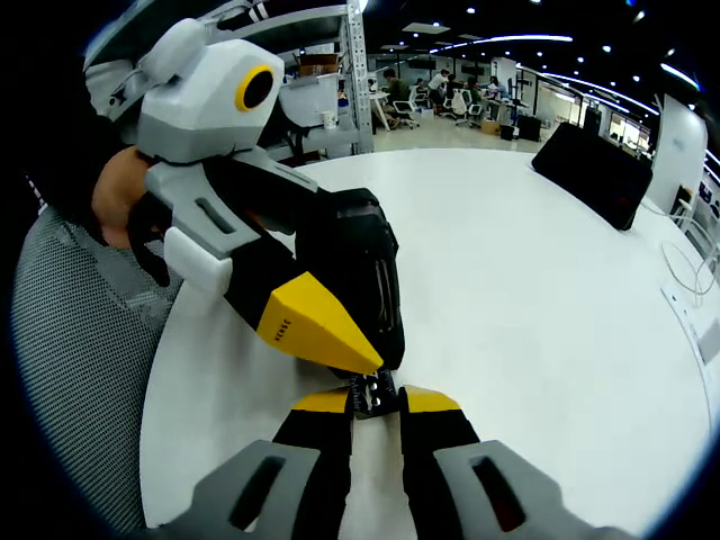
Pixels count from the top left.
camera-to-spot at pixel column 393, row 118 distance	362.7cm.
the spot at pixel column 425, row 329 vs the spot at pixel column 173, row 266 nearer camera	The spot at pixel column 173, row 266.
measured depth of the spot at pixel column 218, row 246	7.2cm.
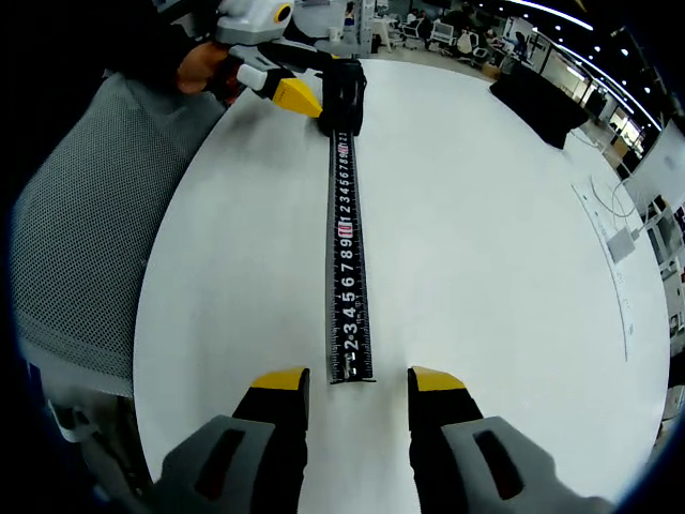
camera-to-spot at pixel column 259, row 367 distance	13.0cm.
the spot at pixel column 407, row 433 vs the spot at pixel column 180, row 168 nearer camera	The spot at pixel column 407, row 433.
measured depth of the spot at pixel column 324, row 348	13.8cm.
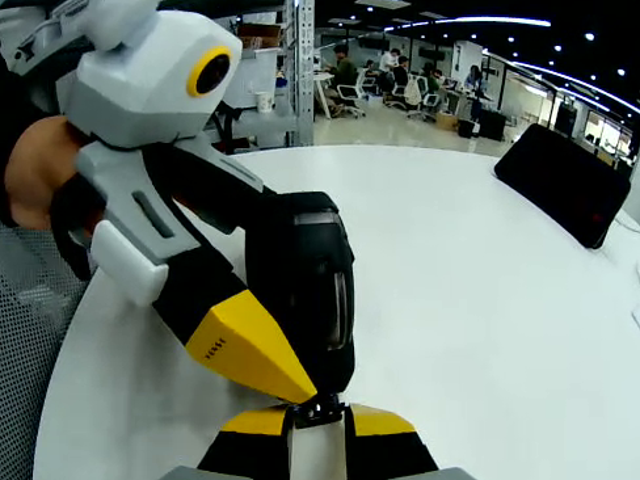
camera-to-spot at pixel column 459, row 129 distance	371.2cm.
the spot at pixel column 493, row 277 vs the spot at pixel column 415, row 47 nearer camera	The spot at pixel column 493, row 277.
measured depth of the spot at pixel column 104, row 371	12.8cm.
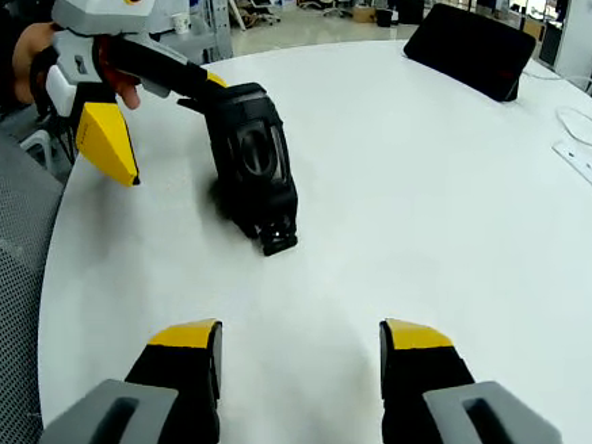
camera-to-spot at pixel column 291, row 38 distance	289.9cm.
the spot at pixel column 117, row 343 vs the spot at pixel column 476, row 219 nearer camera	The spot at pixel column 117, row 343.
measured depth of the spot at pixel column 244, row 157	15.6cm.
